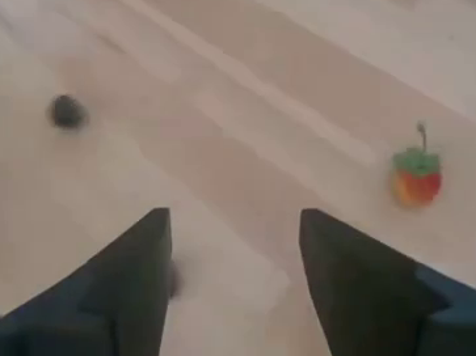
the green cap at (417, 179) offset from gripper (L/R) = Right: 4.2 in
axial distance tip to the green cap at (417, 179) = 4.6 in
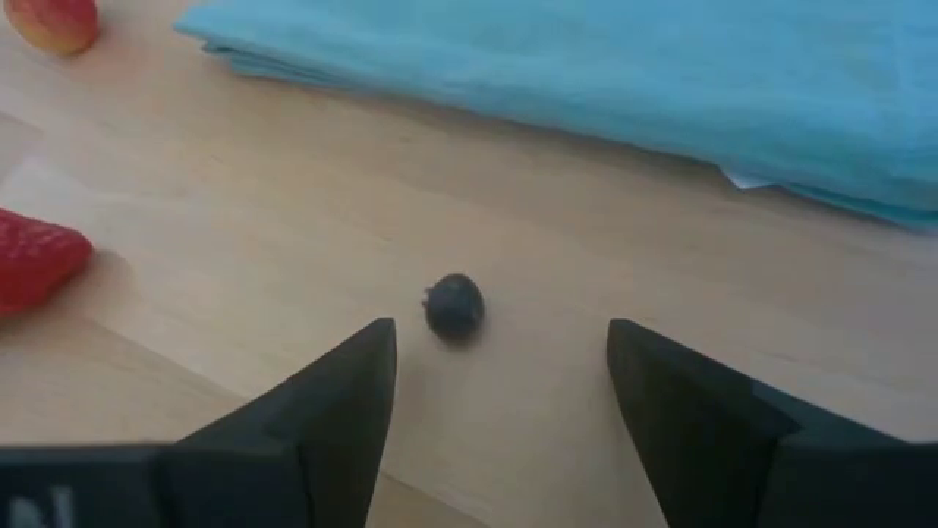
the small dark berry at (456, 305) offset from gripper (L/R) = Left: 0.5 in
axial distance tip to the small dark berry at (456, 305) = 0.4 in
